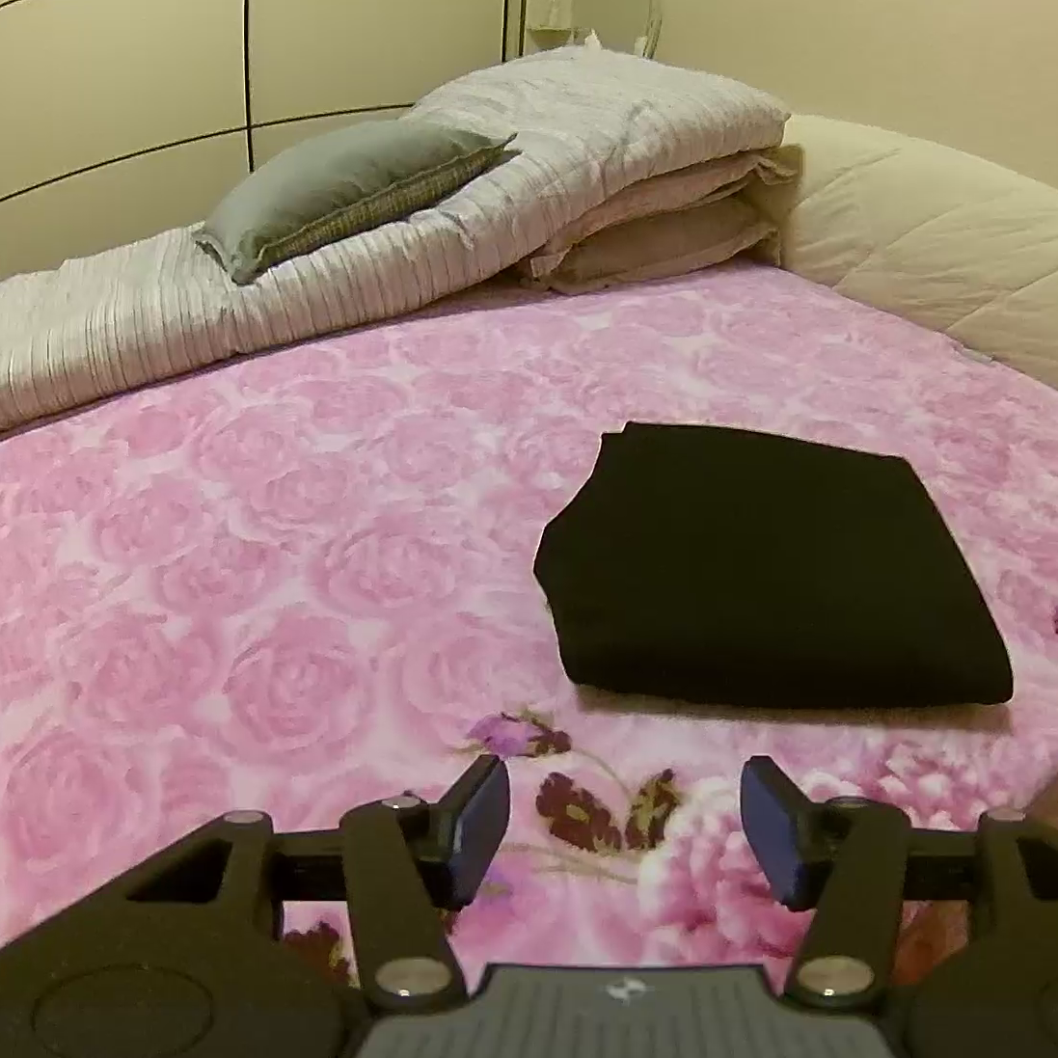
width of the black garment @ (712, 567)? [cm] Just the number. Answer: 26.3
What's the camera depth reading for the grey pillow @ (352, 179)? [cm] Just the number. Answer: 76.6
